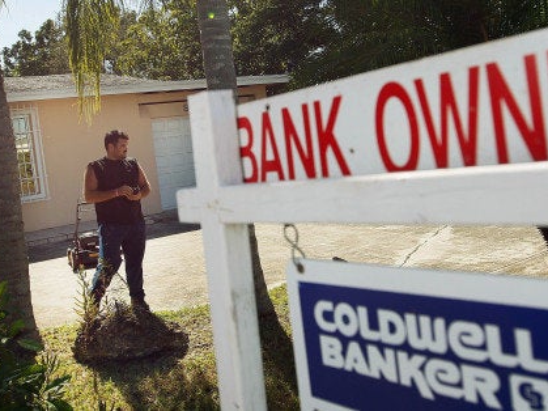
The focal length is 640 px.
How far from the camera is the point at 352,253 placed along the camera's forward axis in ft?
27.7

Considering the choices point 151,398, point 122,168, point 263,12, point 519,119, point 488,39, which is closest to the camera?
point 519,119

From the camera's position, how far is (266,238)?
34.1 ft

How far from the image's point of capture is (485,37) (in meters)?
3.37

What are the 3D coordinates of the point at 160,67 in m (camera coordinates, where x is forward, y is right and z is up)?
(31.58, -5.55, 6.73)

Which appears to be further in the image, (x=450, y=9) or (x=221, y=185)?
(x=450, y=9)

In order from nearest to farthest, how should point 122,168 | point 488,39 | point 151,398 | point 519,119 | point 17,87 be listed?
point 519,119, point 488,39, point 151,398, point 122,168, point 17,87

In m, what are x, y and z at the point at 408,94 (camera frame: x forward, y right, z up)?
(1.23, 0.26, 0.21)

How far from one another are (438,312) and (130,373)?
3.87m

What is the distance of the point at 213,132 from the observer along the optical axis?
1.55 meters

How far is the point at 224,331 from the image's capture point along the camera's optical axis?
163 cm

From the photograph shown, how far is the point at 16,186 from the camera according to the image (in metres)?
4.89

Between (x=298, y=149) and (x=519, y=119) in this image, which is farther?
(x=298, y=149)

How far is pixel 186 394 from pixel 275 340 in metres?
1.03

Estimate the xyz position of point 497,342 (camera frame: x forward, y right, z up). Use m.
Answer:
(1.09, 0.38, -0.23)

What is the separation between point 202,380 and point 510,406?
11.5 feet

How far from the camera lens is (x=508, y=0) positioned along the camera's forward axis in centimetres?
323

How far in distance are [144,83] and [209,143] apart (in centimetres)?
1347

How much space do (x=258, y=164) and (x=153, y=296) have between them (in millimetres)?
5966

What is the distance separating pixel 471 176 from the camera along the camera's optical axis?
1.07m

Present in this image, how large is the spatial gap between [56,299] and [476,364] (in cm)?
716

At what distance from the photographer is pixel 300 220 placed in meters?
1.39

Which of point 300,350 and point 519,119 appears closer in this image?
point 519,119
